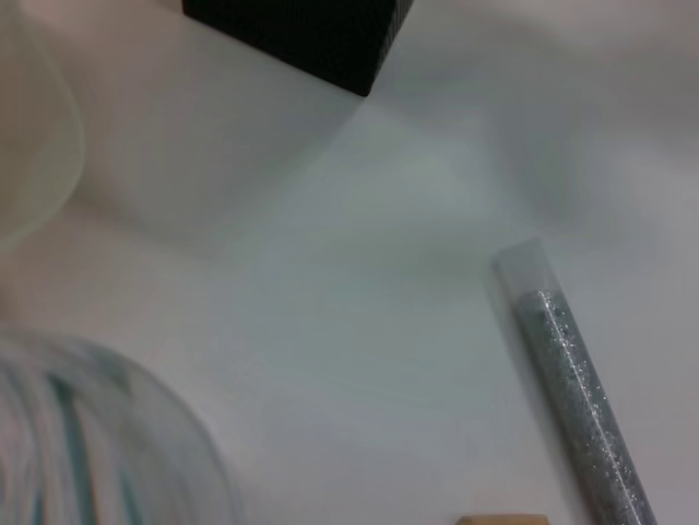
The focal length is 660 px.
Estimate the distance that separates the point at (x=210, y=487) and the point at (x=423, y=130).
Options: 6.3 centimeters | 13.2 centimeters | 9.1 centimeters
13.2 centimeters

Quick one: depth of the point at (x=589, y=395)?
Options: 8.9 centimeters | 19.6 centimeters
19.6 centimeters

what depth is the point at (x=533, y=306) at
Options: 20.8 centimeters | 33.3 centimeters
20.8 centimeters

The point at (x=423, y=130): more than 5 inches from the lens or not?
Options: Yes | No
Yes

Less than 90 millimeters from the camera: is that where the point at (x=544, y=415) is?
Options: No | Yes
No

